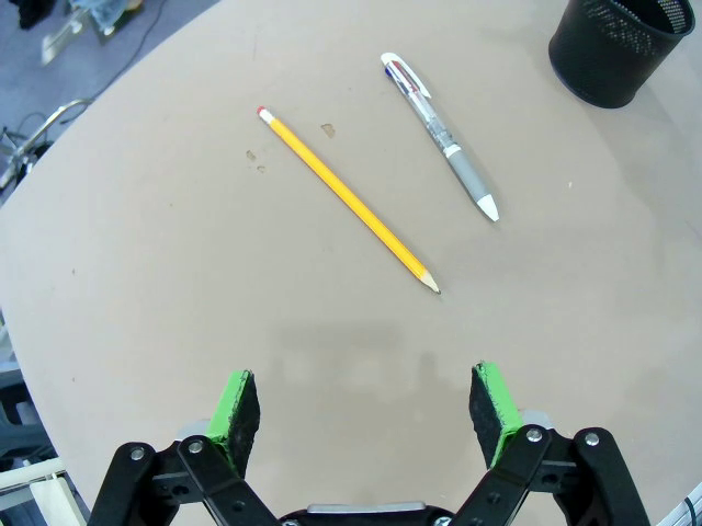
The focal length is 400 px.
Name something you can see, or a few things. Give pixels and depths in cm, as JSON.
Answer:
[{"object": "yellow pencil", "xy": [348, 203], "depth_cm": 25.4}]

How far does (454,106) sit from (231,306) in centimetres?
20.6

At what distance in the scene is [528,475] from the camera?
7.6 centimetres

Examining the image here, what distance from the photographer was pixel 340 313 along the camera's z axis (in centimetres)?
25.0

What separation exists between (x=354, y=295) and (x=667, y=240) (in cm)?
22.9

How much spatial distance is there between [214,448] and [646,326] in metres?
0.269

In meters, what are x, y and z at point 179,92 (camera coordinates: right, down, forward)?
(-0.144, -0.148, 0.291)

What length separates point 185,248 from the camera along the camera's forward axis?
0.272 metres

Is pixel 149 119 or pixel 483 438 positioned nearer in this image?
pixel 483 438

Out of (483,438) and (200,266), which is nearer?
(483,438)

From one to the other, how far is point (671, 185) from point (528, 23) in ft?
0.555

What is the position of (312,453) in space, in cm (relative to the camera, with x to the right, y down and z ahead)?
(-2.5, 12.1, 24.2)

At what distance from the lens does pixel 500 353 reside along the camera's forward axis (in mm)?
232

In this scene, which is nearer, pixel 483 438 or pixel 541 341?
pixel 483 438

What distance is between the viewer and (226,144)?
0.277 m

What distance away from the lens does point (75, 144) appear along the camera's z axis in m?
0.305

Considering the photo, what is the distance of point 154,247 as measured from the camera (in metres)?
0.277

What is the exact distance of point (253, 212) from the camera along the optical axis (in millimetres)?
267
